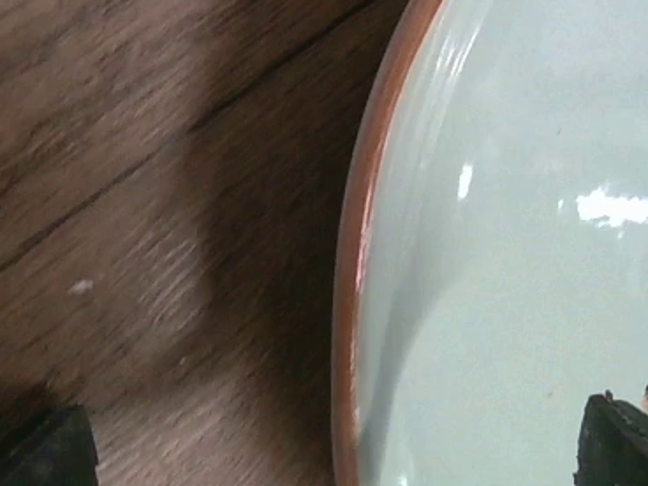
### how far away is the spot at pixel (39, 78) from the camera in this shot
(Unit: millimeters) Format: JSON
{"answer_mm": 85}

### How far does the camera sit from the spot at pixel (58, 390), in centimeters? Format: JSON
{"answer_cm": 9.7}

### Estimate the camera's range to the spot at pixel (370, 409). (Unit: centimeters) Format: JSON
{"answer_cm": 10.6}

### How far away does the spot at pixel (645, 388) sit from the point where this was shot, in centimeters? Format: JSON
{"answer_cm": 16.6}

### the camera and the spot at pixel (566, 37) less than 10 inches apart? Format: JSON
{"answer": true}

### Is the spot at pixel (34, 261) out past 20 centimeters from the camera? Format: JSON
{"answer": false}

